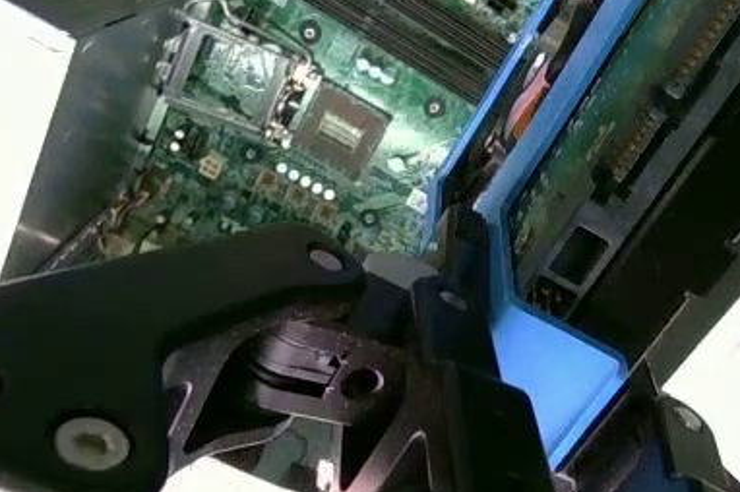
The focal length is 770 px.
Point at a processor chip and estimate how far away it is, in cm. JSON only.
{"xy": [341, 132], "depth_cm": 42.5}
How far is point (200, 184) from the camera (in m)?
0.44
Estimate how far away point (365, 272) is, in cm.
12.0
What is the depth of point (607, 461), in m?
0.13
